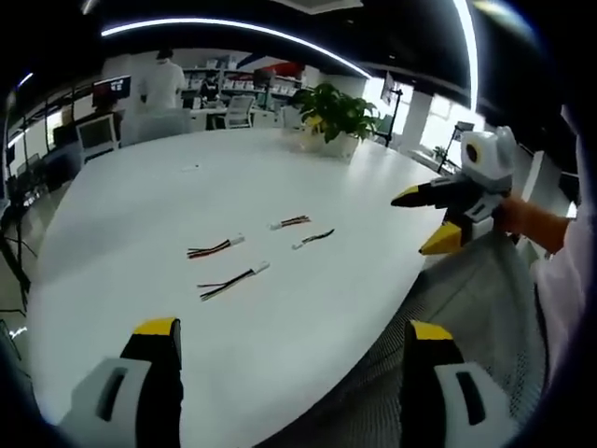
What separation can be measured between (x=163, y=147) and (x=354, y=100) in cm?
82.6

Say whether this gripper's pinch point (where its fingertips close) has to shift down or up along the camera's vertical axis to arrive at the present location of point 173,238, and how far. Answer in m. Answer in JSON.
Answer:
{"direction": "up", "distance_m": 0.039}

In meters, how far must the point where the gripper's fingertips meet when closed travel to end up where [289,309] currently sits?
0.104

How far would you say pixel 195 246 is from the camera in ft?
0.881

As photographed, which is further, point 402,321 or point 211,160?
point 211,160

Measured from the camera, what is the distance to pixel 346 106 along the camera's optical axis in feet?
2.113

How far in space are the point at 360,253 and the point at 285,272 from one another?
136 millimetres

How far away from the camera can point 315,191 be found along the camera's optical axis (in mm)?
480

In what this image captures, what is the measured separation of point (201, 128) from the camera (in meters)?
2.659

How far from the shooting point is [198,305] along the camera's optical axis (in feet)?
0.647

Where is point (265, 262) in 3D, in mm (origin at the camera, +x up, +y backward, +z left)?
(-44, -271, 46)

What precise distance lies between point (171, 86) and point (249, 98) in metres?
1.242

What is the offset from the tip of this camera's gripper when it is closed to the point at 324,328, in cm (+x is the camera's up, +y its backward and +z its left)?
(-6.1, -8.2, -3.2)

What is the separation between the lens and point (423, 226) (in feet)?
1.472

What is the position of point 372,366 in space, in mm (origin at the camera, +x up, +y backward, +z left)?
(-150, -169, -82)

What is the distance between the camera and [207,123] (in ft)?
8.728

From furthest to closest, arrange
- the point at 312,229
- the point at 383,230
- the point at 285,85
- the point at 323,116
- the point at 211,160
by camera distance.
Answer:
the point at 285,85 → the point at 323,116 → the point at 211,160 → the point at 383,230 → the point at 312,229

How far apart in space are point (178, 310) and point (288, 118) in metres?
1.656

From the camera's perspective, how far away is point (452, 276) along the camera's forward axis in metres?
0.251

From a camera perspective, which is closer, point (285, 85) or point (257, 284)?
point (257, 284)

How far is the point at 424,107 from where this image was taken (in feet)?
11.251

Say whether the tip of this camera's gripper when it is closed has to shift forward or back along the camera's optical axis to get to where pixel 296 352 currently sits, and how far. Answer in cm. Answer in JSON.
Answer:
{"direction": "forward", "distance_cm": 5.3}

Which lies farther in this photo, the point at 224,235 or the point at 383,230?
the point at 383,230

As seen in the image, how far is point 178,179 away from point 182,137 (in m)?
0.590

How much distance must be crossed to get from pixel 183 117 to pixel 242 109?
6.680ft

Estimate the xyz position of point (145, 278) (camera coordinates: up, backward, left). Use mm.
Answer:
(-64, -202, 208)

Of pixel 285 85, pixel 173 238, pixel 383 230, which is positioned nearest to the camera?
pixel 173 238
